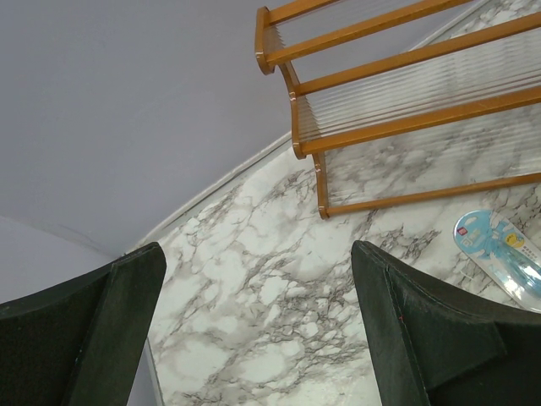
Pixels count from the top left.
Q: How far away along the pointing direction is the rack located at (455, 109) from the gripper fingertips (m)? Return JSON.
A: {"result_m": 0.287}
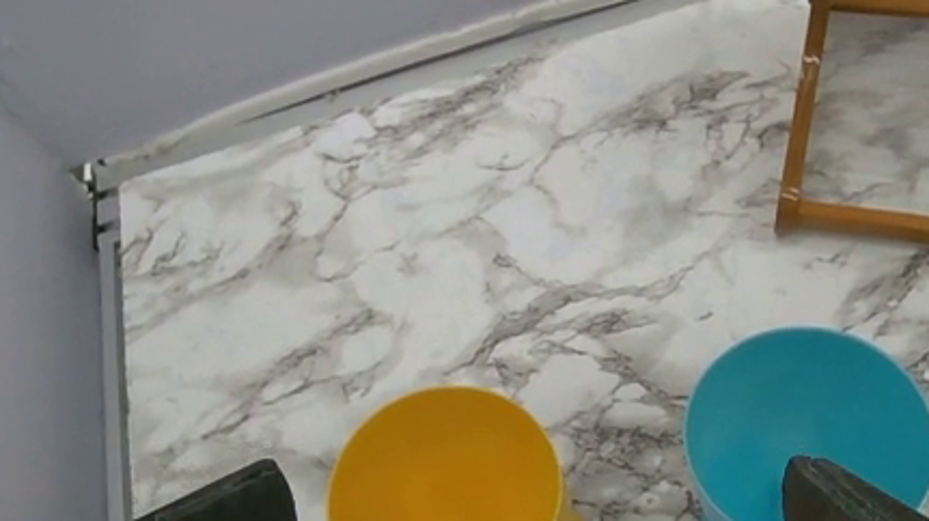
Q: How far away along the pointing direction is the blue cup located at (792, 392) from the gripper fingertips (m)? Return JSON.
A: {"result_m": 0.120}
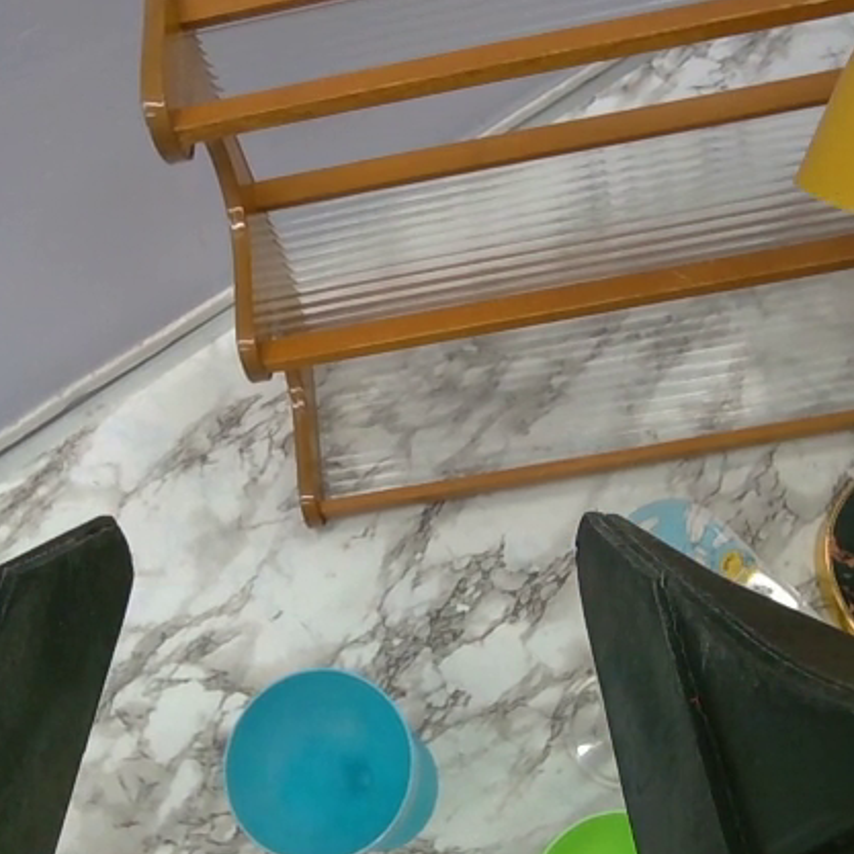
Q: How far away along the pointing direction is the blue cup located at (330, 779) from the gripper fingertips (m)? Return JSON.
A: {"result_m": 0.044}
